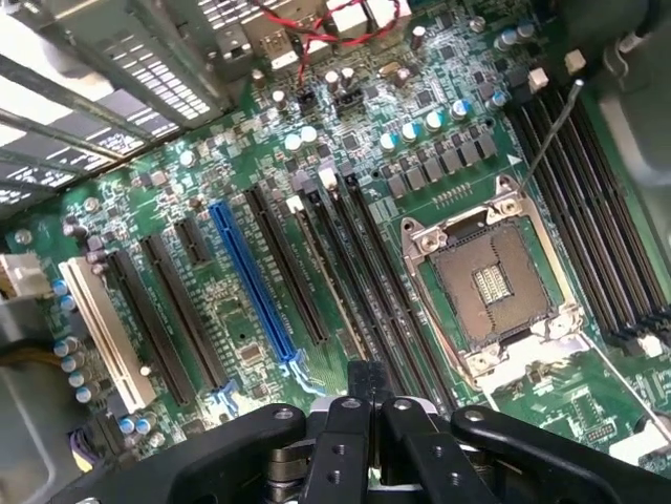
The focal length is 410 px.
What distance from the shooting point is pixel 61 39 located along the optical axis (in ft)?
0.384

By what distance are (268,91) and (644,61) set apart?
7.07 inches

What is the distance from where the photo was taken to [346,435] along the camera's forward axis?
91 mm

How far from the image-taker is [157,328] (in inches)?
8.64

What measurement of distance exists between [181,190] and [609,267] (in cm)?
23.3

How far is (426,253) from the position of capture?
21.6 cm

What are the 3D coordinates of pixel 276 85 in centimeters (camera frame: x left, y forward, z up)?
(3.1, 21.9, 9.1)

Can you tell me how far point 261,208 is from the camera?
0.695 feet

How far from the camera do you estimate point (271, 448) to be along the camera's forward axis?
9.5cm

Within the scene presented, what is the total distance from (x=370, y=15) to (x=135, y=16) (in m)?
0.110

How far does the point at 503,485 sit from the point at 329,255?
0.143 meters

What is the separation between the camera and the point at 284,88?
0.717 feet

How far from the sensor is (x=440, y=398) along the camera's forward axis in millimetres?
224

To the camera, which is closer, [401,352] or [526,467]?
[526,467]

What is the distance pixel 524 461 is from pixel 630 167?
0.646 ft

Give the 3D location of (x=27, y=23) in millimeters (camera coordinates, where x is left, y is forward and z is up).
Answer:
(83, 110, 63)

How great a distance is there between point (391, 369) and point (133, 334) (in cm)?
14.2

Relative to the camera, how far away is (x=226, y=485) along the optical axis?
8.8 centimetres

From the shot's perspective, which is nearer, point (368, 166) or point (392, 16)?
point (392, 16)

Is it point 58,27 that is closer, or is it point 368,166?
point 58,27

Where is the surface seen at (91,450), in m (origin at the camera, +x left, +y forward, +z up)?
(0.115, 0.194, -0.092)

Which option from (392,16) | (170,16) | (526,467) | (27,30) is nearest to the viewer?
(526,467)

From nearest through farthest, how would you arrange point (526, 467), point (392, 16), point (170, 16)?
point (526, 467) → point (170, 16) → point (392, 16)
